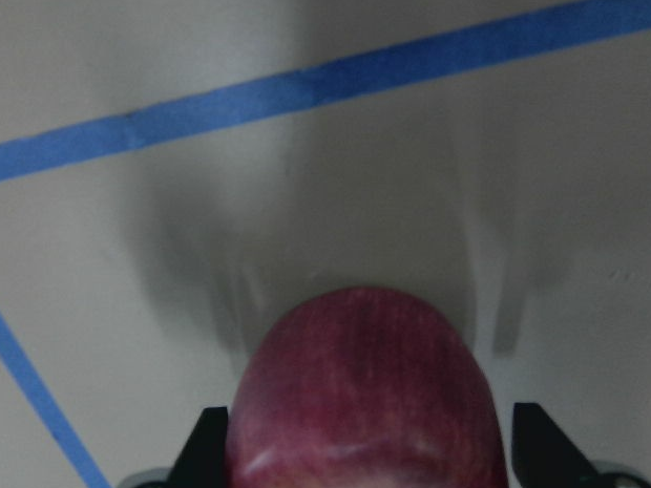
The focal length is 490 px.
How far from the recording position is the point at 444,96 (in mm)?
120

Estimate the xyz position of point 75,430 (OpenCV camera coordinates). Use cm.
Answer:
(-9.1, 6.8, 17.8)

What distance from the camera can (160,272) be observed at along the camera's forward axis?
0.478 feet

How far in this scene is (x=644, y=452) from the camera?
17.6cm

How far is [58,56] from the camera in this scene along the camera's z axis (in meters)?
0.12

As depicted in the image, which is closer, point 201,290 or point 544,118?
point 544,118

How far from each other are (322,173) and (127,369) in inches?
3.77

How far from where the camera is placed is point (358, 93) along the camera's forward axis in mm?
120

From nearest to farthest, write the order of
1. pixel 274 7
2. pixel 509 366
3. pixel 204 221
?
pixel 274 7 → pixel 204 221 → pixel 509 366

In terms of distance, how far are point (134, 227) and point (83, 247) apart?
0.058 feet

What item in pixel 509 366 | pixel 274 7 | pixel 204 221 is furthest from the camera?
pixel 509 366

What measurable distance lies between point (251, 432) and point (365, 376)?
1.23 inches

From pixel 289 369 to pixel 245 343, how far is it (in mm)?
36

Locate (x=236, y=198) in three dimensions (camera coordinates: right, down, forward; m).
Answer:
(-0.024, -0.012, 0.134)

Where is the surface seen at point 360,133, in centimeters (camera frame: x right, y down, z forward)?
(0.9, -2.8, 12.5)

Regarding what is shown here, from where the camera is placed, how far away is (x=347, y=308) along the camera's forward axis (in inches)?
5.41

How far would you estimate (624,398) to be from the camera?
0.538 feet

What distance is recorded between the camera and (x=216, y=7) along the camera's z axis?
112 millimetres

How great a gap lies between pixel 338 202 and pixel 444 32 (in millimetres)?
49

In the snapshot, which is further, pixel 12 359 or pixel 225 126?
pixel 12 359

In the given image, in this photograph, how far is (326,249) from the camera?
0.14 meters

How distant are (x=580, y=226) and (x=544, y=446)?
6.0cm

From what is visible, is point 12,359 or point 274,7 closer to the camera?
point 274,7
